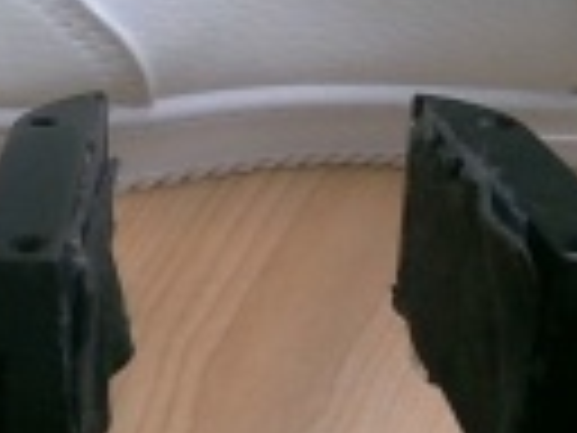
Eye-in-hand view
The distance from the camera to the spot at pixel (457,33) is 0.150 m.
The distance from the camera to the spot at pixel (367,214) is 0.199 m.
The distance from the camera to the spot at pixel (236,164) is 0.178 m.
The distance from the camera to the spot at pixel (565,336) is 0.081 m.
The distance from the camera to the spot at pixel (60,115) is 0.109 m.
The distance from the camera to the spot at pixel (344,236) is 0.194 m.
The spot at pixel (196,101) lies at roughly 0.147 m from the camera.
